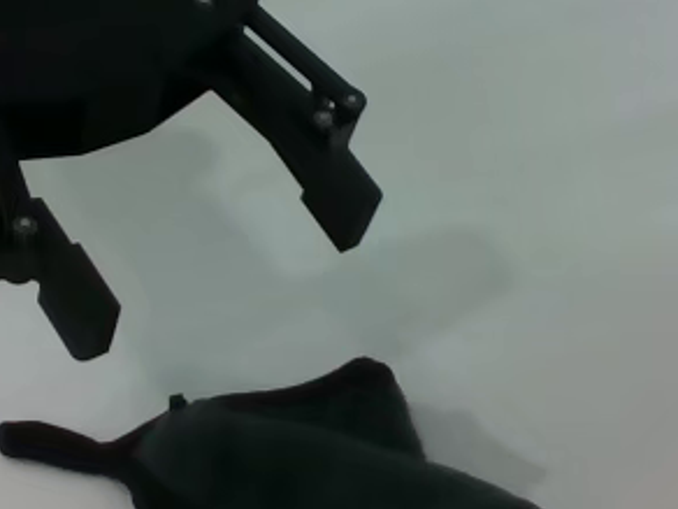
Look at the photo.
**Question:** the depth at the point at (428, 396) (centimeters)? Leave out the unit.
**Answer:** 44.8

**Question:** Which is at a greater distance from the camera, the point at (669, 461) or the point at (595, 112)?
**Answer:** point at (595, 112)

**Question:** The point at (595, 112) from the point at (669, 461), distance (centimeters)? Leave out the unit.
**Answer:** 21.4

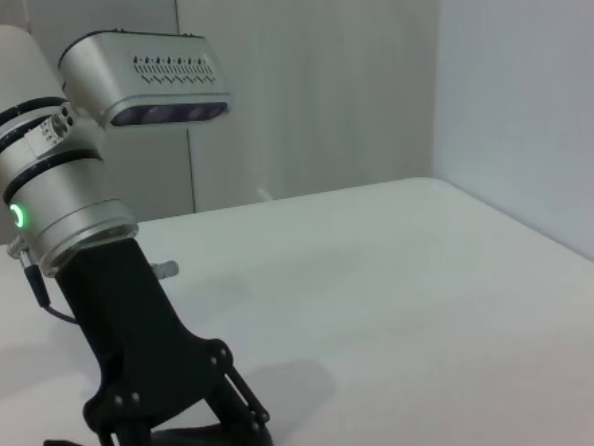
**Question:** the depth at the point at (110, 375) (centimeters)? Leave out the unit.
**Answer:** 39.5

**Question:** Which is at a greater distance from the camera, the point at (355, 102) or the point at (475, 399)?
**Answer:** point at (355, 102)

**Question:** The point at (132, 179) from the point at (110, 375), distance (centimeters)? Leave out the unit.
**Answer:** 170.6

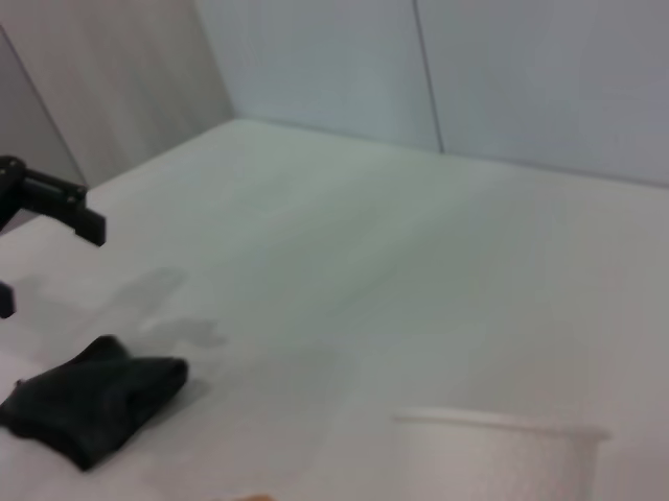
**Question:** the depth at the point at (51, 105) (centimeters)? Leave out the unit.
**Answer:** 129.3

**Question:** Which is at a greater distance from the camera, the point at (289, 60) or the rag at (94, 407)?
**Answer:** point at (289, 60)

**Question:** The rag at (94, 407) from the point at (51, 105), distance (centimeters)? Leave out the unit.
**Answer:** 108.9

